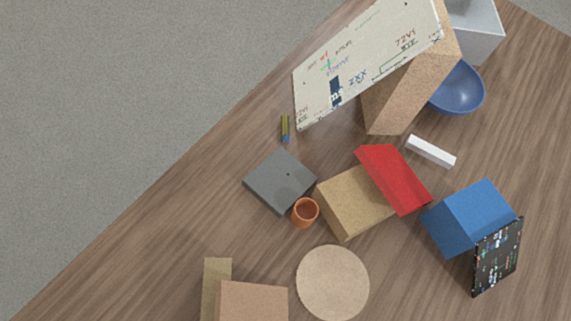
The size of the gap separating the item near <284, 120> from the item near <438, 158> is 201 millimeters.
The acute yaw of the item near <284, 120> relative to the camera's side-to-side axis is 89°.
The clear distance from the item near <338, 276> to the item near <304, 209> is 33 millimeters.
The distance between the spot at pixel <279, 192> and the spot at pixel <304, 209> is 45 millimeters.
